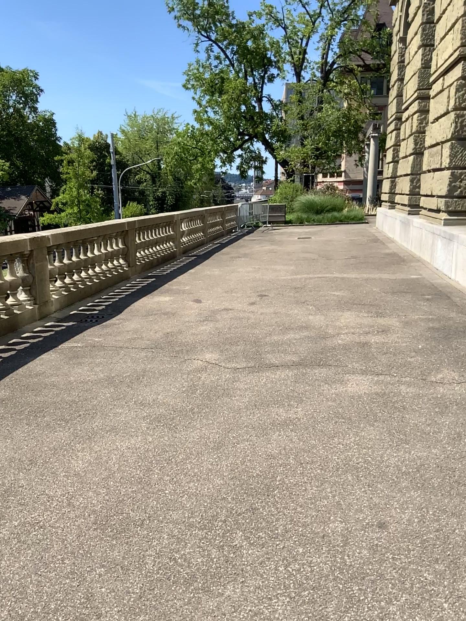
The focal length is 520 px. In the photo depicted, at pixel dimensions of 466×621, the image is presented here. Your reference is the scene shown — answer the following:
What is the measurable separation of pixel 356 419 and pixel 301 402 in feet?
1.40

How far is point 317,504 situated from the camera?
2467mm

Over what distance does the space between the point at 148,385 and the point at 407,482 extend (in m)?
2.13

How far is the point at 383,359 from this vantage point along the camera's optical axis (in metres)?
4.50

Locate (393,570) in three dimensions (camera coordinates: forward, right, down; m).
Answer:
(2.04, 0.64, 1.05)

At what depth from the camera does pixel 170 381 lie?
4.15 meters

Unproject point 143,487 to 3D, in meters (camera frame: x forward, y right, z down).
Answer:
(2.66, -0.46, 0.95)

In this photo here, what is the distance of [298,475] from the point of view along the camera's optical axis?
8.91 ft

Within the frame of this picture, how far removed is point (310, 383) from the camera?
400cm

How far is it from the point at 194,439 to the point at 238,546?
39.4 inches

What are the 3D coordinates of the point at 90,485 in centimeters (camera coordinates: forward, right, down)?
(270, -74, 95)

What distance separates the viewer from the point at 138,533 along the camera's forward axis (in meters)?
2.30

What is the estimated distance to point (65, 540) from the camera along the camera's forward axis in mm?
2258

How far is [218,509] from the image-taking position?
2443mm

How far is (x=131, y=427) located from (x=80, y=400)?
704mm

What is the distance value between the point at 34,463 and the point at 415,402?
253 centimetres

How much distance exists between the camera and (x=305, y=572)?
2027 millimetres
